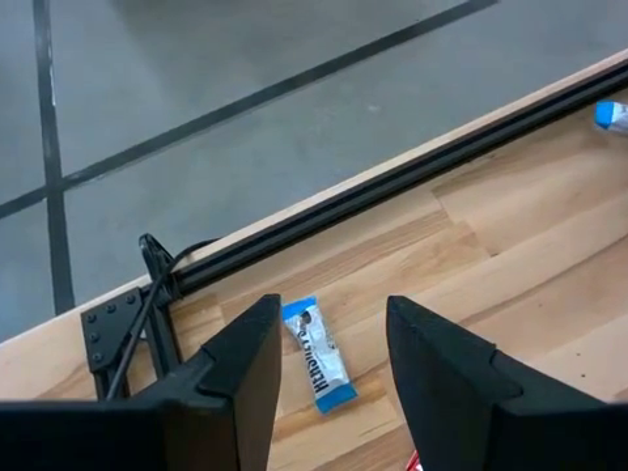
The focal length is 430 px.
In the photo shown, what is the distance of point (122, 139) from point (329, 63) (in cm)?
91.2

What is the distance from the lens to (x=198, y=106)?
1.747 meters

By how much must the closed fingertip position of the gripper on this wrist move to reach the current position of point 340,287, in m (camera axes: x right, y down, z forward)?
(0.018, 0.027, 0.277)

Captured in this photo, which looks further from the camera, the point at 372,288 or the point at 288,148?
the point at 288,148

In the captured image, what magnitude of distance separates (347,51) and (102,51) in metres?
1.212

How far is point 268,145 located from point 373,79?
491 mm

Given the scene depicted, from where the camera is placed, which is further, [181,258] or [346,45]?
[346,45]

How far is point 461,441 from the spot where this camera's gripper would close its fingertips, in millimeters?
46

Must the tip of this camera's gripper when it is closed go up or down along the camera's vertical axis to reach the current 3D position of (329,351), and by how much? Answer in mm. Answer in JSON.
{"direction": "down", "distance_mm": 74}

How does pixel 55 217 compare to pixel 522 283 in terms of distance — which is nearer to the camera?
pixel 522 283

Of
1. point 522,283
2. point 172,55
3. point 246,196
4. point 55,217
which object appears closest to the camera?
point 522,283

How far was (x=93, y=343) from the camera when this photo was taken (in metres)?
0.373

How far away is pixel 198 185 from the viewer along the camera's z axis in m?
1.548

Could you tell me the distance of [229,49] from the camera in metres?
1.886

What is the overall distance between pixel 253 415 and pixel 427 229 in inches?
13.89

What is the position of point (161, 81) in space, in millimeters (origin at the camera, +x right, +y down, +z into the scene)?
(-680, -685, 1860)

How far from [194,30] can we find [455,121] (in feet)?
4.278

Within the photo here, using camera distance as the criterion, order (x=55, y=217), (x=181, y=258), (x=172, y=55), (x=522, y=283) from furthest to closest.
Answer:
1. (x=172, y=55)
2. (x=55, y=217)
3. (x=181, y=258)
4. (x=522, y=283)

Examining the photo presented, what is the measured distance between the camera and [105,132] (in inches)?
69.38

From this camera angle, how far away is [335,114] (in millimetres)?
1608

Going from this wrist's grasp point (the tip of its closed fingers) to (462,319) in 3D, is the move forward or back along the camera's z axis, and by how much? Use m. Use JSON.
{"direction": "forward", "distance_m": 0.248}

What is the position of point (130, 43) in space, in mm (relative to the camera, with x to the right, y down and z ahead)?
(-897, -934, 2024)

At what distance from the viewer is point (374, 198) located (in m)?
0.412

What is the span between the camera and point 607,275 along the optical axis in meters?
0.357

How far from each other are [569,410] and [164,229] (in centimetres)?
153.7

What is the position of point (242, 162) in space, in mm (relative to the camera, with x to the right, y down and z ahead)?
(-266, -269, 1566)

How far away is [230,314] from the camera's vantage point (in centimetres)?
39.1
